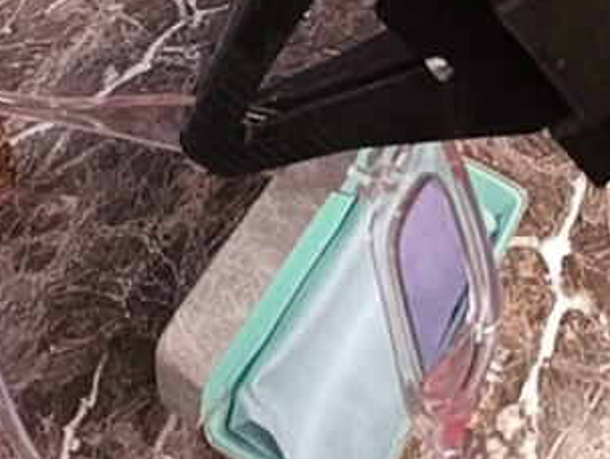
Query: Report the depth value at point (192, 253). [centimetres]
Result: 28.3cm
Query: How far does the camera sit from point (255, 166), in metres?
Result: 0.158m
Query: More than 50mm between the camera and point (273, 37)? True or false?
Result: true
